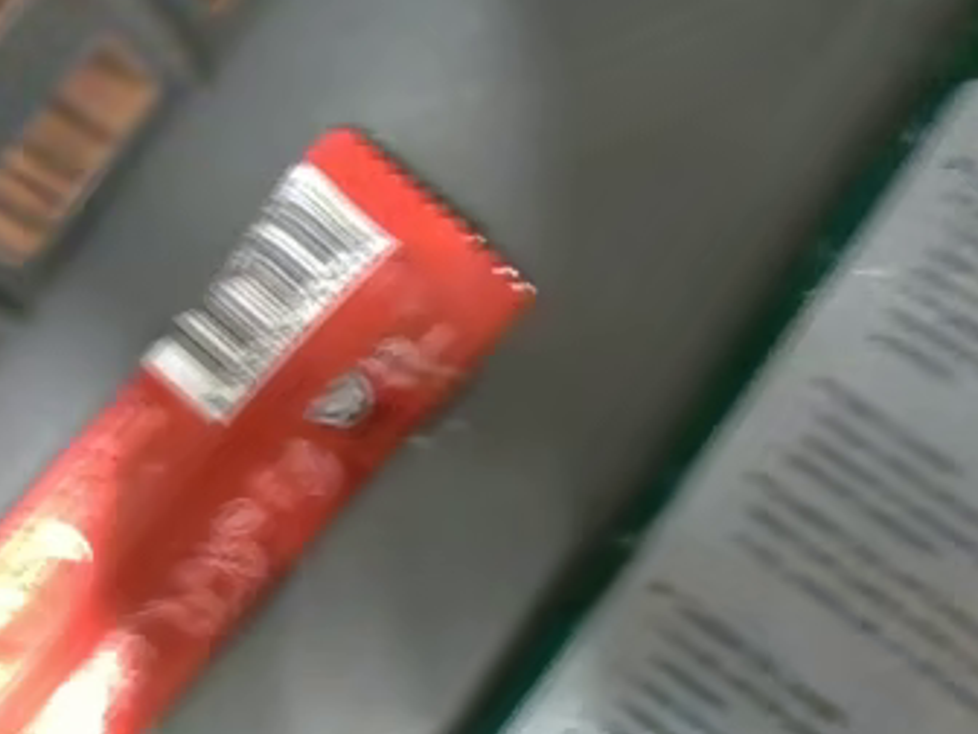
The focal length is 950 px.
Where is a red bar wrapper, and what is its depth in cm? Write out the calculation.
Location: (149, 569)
Edge pixels: (8, 516), (194, 674)
Apparent span = sqrt((194 - 8)^2 + (674 - 516)^2) = 244 px
True span ≈ 2.9 cm
Distance from the camera = focal length * true span / apparent span = 950 * 2.9 / 244 = 11.3 cm
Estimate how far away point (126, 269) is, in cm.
11.6
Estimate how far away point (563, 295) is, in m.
0.128
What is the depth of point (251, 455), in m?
0.119
